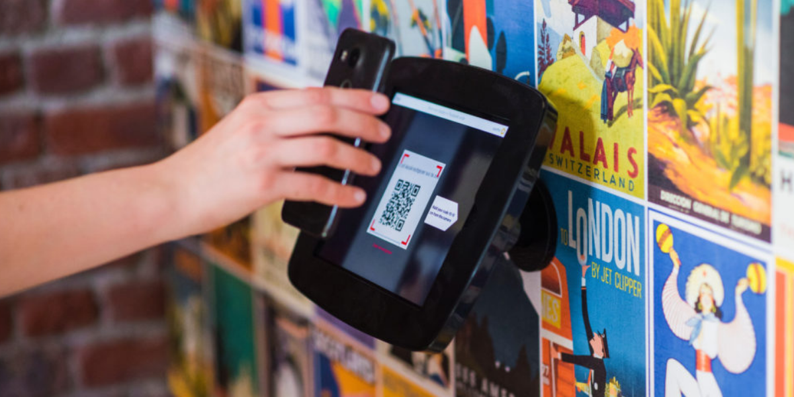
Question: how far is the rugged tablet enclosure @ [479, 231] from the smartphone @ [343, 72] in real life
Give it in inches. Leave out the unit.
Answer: 7.1

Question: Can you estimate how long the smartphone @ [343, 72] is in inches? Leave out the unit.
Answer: 6.2

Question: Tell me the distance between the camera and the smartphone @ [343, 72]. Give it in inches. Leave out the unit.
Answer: 37.7

